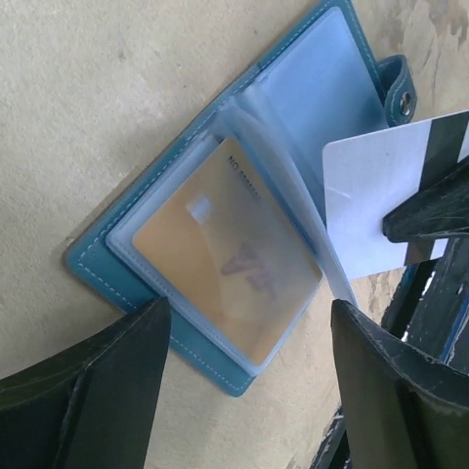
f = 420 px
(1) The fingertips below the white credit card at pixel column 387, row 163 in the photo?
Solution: yes
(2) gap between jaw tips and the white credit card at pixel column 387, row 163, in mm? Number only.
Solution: 68
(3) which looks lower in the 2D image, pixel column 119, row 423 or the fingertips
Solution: pixel column 119, row 423
